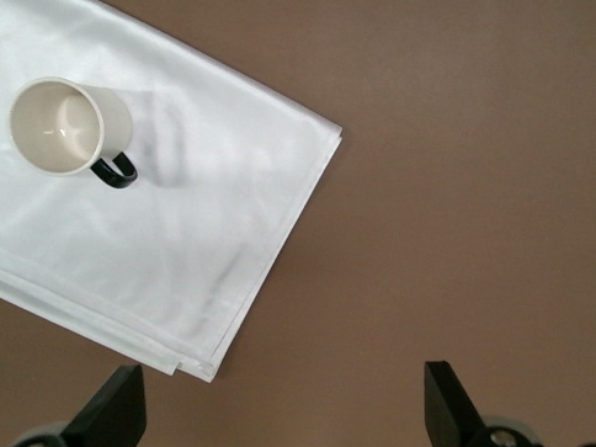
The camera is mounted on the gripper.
quick q: pixel (x=442, y=400) farther from cam than pixel (x=355, y=166)?
Answer:
nope
What's the depth of pixel (x=512, y=228) in this frame?
Answer:
0.472 metres
Need depth of pixel (x=533, y=307) from the camera.
Answer:
0.492 metres
Camera-to-pixel (x=485, y=285) range?
Answer:
0.487 metres
Estimate the distance between the camera and pixel (x=498, y=128).
Answer:
0.450 metres
depth from camera for pixel (x=466, y=75)
Answer:
0.441 metres
